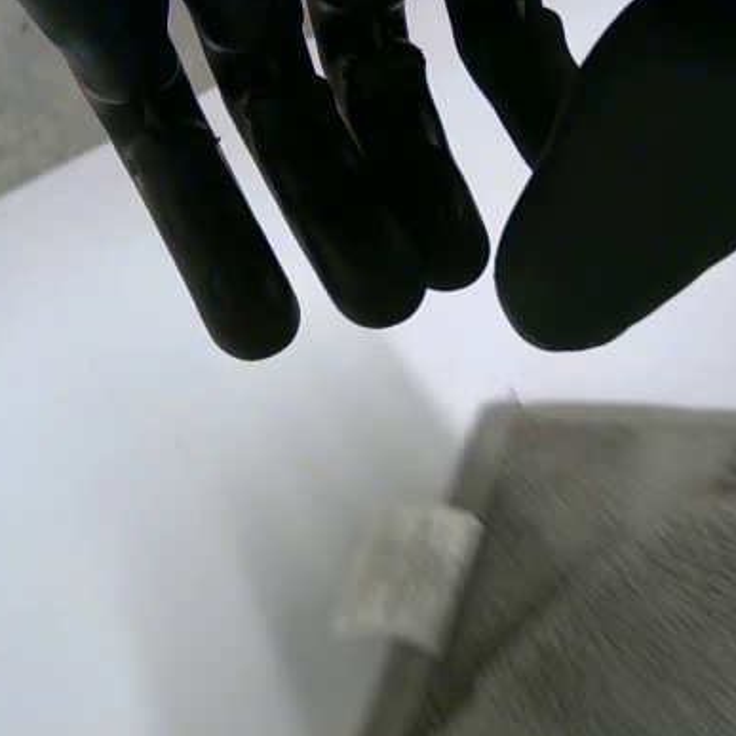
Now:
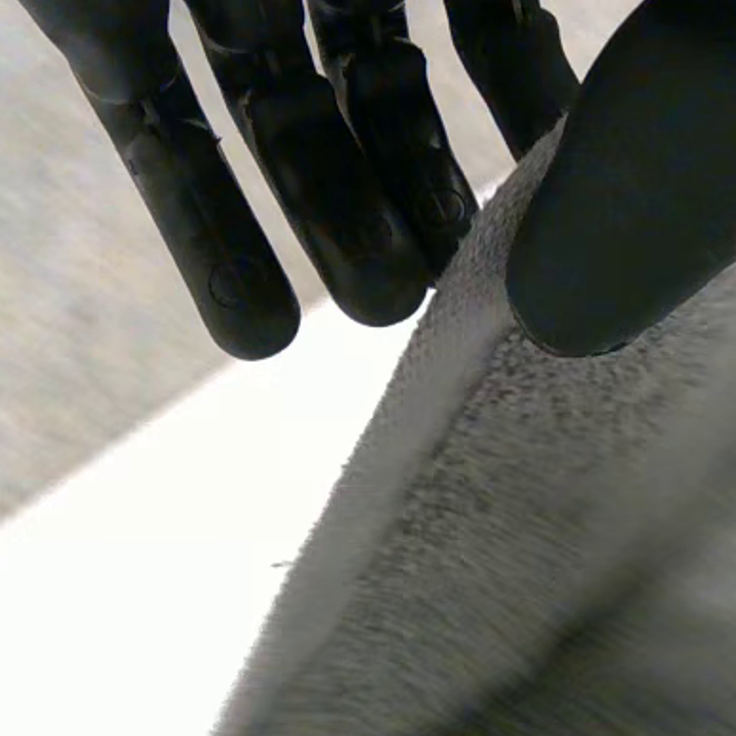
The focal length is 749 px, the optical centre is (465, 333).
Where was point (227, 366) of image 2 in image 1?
hidden
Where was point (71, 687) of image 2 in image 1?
[52, 376]
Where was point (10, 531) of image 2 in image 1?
out of view
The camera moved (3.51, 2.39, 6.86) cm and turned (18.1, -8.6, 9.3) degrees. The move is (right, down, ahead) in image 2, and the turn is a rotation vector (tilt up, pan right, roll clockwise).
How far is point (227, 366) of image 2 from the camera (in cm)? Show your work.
In image 1: hidden, so can't triangulate
Depth ≈ 61.2 cm
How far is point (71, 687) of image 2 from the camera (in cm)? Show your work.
In image 1: (52, 376)
Lens distortion: small
Without the rotation = (52, 376) rotated by (-18.1, 8.6, -9.3) degrees = (193, 674)
Disparity in x = 193 − 71 = 122 px
Pixels from centre = 193 − 465 = -272 px
Depth = (focal length × move right − pixels from centre × move ahead) / disparity = (749 × 3.51 − (-272) × 6.86) / 122 = (2628.99 − (-1865.92)) / 122 = 4494.91 / 122 = 36.8 cm
